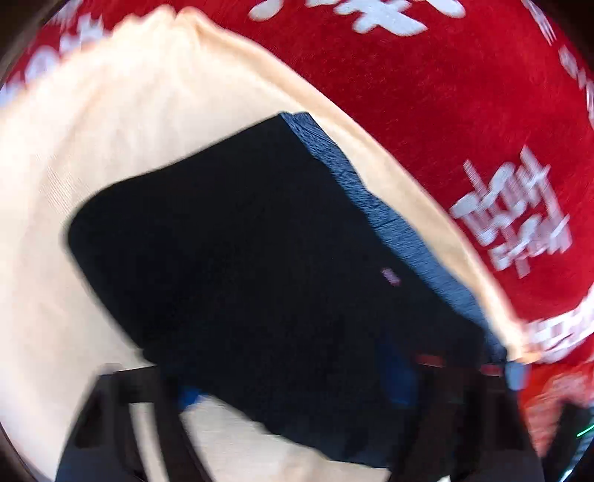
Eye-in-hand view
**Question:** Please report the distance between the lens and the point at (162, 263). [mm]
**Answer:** 111 mm

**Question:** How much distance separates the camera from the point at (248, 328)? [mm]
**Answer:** 120 mm

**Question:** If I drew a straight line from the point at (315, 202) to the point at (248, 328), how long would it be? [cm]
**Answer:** 10.1 cm

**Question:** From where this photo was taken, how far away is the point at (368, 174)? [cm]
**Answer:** 23.4 cm

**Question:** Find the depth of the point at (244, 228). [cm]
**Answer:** 13.7 cm

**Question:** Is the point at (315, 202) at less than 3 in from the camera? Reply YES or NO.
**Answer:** NO

